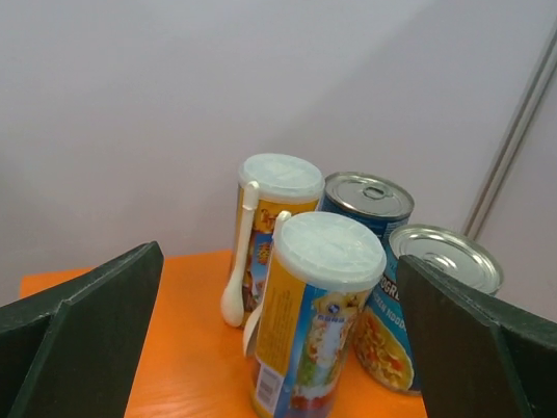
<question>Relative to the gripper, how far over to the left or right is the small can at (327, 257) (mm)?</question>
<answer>right: 26 millimeters</answer>
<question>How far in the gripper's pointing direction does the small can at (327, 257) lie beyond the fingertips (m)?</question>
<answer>approximately 0.041 meters</answer>
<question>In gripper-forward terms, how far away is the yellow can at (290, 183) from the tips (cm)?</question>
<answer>approximately 12.2 centimeters</answer>
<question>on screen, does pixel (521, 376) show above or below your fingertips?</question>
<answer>below</answer>
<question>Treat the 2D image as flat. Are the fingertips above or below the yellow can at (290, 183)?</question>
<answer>below</answer>
